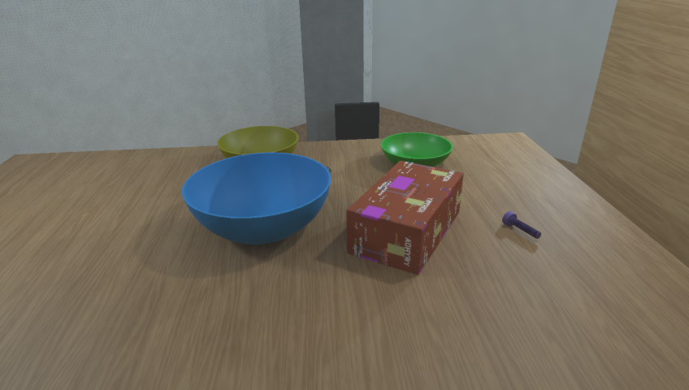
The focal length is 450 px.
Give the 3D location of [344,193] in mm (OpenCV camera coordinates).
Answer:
(-1, -2, 706)

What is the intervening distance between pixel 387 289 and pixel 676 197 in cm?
53.8

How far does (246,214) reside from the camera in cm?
64.5

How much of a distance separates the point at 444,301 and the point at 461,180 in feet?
0.631

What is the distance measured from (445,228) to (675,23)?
19.96 inches

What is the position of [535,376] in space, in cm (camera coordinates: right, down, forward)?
(16.8, 15.9, 39.6)

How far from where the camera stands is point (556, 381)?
391 mm

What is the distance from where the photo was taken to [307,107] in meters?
2.787

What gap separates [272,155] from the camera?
26.54 inches

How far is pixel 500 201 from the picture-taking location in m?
0.674

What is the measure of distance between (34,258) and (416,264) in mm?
473

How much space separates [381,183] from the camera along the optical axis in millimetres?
594

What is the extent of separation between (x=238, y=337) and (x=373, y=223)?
192 millimetres

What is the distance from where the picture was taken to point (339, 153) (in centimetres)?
84.7

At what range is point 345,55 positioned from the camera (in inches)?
104.64

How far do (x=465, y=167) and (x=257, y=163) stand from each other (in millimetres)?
358

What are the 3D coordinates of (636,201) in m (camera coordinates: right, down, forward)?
(0.524, 0.011, 0.811)

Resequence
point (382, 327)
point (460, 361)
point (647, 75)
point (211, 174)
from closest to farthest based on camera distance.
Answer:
1. point (460, 361)
2. point (382, 327)
3. point (211, 174)
4. point (647, 75)

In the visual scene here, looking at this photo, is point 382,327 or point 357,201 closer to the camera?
point 382,327

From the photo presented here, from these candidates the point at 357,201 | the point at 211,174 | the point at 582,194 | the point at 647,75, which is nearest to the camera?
the point at 357,201

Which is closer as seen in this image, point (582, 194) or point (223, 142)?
point (582, 194)

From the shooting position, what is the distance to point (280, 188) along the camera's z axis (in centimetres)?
67.4

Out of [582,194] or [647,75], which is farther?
[647,75]
